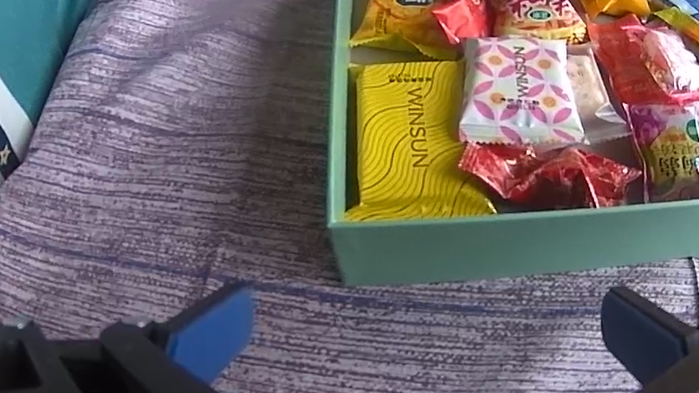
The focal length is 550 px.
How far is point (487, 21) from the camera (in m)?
0.326
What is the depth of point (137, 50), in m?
0.342
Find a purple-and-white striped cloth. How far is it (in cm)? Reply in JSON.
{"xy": [183, 127], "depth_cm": 30.3}
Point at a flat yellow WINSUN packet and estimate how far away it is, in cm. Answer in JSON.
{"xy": [412, 142], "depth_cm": 26.7}
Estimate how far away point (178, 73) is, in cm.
31.2
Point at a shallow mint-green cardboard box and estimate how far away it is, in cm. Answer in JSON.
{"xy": [640, 234], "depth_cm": 22.5}
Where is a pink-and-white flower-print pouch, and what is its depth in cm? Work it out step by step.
Position in the image: (522, 94)
Opposite edges: (464, 88), (575, 95)
Span in pixels = √((575 - 464)² + (95 - 88)²) = 111 px
Actual span ≈ 5.8 cm
Distance from the camera = focal length × actual span / span in pixels = 550 × 5.8 / 111 = 28.7 cm
